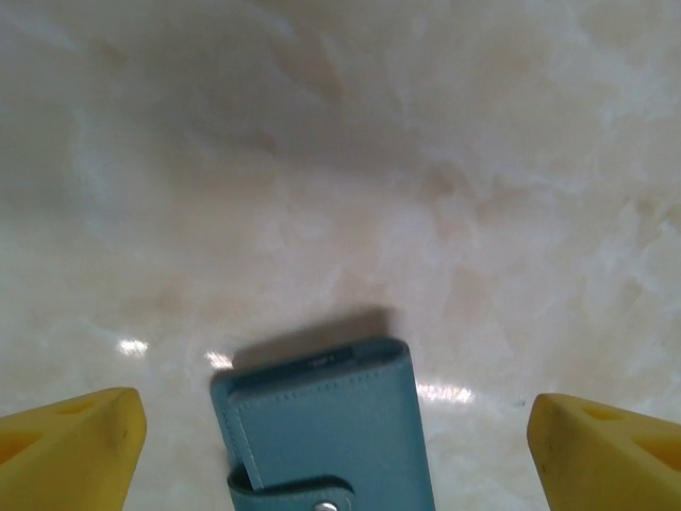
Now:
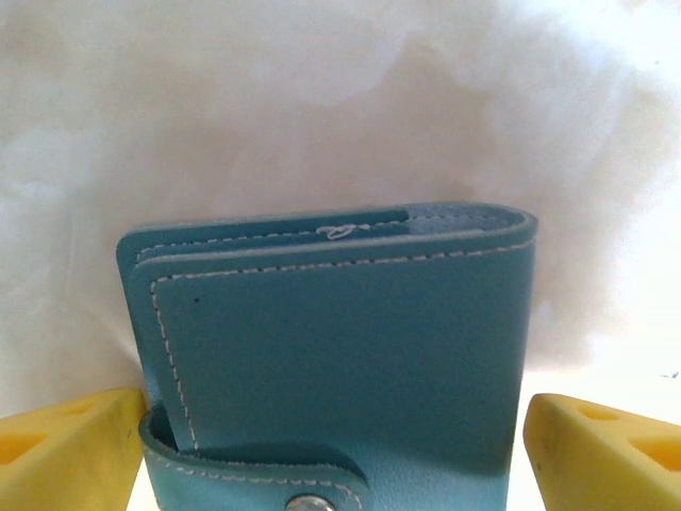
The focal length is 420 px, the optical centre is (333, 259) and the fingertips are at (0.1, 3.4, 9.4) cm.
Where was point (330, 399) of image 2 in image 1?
[327, 453]
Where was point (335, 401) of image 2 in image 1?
[329, 454]
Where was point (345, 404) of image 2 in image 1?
[334, 454]
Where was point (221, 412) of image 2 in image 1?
[275, 468]
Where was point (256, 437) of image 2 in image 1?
[295, 476]
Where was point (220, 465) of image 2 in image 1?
[276, 494]
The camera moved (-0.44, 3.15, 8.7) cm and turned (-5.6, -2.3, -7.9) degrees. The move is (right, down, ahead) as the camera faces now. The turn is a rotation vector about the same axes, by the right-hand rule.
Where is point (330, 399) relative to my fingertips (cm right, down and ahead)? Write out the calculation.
Match in image 1: (327, 453)
Lens distortion: small
Without the rotation = (327, 453) rotated by (5.6, 2.3, 7.9) degrees = (321, 404)
Parallax in x = 321 − 330 = -9 px, too small to triangulate
Estimated depth ≈ 7.7 cm
Right of the camera = (x − centre x) × depth / focal length = (330 − 333) × 7.7 / 420 = -0.1 cm
Down from the camera = (y − centre y) × depth / focal length = (399 − 259) × 7.7 / 420 = 2.6 cm
Offset = (right, down, depth) − fingertips = (-0.1, 2.6, 7.7) − (0.1, 3.4, 9.4) = (-0.2, -0.8, -1.7) cm
Between the fingers? maybe
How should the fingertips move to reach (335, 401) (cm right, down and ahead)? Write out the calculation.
Match in image 1: (329, 454)
Lens distortion: small
Without the rotation = (329, 454) rotated by (5.6, 2.3, 7.9) degrees = (323, 405)
Parallax in x = 323 − 335 = -12 px
Pixels from centre = 323 − 333 = -10 px
Depth = (focal length × move right − pixels from centre × move ahead) / parallax = (420 × (-0.44) − (-10) × 8.7) / (-12) = (-184.8 − (-87)) / (-12) = -97.8 / (-12) = 8.2 cm
Right of the camera = (x − centre x) × depth / focal length = (335 − 333) × 8.2 / 420 = 0.0 cm
Down from the camera = (y − centre y) × depth / focal length = (401 − 259) × 8.2 / 420 = 2.8 cm
Offset = (right, down, depth) − fingertips = (0.0, 2.8, 8.2) − (0.1, 3.4, 9.4) = (-0.1, -0.6, -1.2) cm
Between the fingers? maybe
